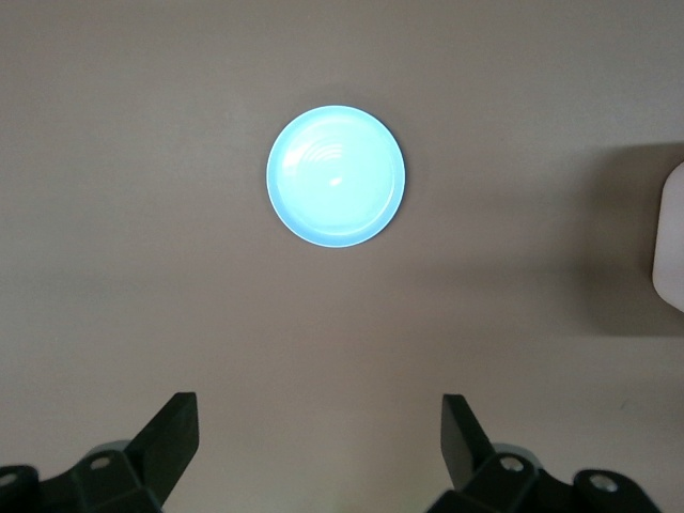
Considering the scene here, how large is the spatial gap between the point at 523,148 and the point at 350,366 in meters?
0.390

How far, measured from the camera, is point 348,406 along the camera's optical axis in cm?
64.3

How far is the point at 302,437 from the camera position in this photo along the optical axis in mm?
663

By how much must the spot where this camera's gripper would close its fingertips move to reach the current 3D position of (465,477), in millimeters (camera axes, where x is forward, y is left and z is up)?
(-44, -46, -1)

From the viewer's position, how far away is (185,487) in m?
0.710

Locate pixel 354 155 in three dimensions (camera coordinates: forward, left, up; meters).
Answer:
(0.556, -0.012, 0.142)

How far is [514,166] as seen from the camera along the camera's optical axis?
54.3 centimetres

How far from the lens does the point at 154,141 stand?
0.586 m

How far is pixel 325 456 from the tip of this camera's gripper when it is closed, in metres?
0.563

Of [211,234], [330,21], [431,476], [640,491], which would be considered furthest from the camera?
[431,476]

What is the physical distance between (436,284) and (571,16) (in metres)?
0.373

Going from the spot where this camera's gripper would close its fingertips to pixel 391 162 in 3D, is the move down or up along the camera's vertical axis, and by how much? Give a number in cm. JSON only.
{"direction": "up", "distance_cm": 19.2}

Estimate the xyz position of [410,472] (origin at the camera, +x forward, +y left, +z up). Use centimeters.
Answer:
(65.6, -10.4, -33.8)

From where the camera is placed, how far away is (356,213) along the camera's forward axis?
57.3cm

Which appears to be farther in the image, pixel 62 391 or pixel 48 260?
pixel 62 391

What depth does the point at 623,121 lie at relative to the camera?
0.517 meters

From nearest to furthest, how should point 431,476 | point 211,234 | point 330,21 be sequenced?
point 330,21
point 211,234
point 431,476

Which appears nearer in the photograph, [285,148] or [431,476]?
[285,148]

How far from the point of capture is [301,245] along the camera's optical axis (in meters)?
0.596

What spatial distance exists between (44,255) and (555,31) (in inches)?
31.15

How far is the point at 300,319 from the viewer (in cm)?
62.0

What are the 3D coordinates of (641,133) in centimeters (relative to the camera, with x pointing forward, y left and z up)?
(51.8, -37.4, 16.2)

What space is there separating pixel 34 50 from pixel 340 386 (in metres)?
0.651

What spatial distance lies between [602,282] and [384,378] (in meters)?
0.334

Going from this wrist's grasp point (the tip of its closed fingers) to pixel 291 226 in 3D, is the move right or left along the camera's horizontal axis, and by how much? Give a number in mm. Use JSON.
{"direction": "left", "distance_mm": 65}

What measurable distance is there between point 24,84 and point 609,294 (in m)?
0.876
